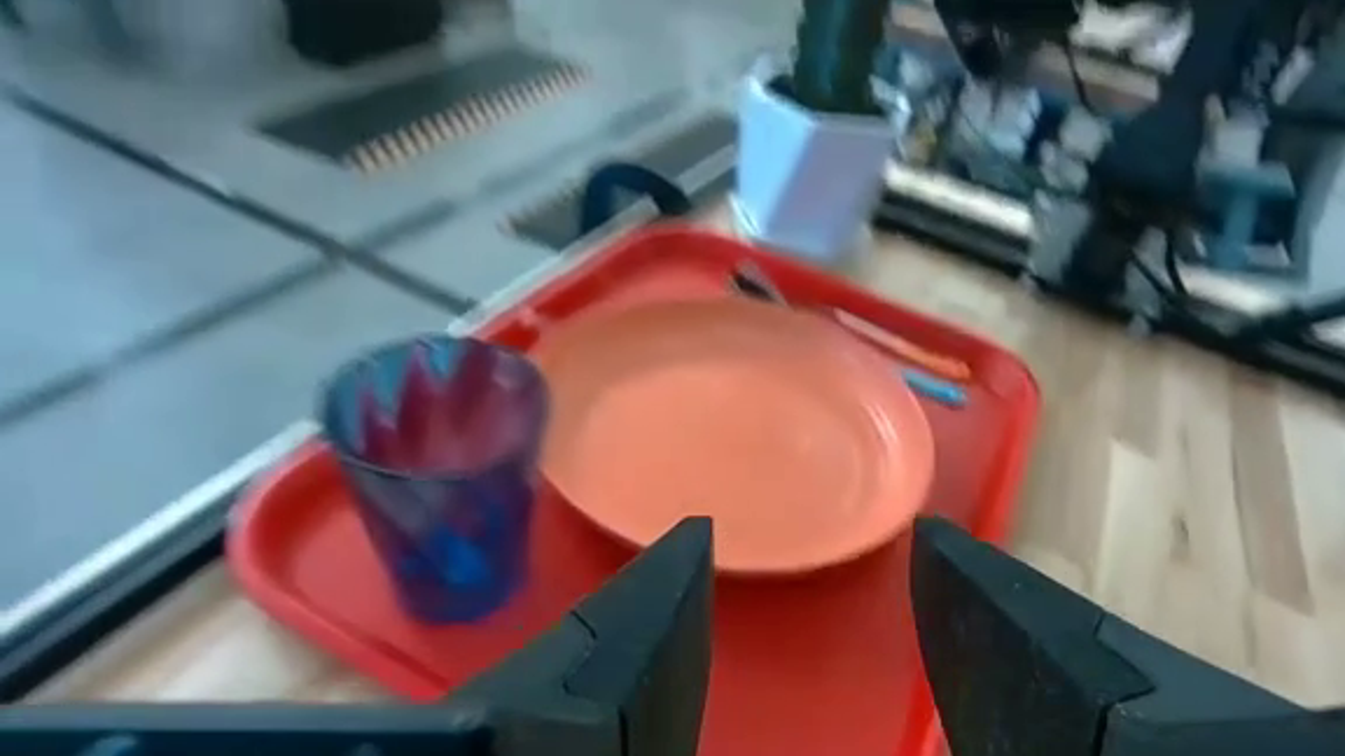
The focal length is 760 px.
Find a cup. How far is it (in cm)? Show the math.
Location: (433, 404)
Edges: (406, 342), (513, 590)
Apparent span = √((513 - 406)² + (590 - 342)²) = 270 px
Physical span ≈ 12.6 cm
Depth = focal length × physical span / apparent span = 760 × 12.6 / 270 = 35.5 cm
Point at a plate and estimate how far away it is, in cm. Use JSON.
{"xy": [734, 416], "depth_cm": 50.3}
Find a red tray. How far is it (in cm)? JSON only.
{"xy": [823, 743], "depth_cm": 34.8}
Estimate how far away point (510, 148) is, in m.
2.670
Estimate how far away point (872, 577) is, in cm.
42.8
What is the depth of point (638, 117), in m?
3.076
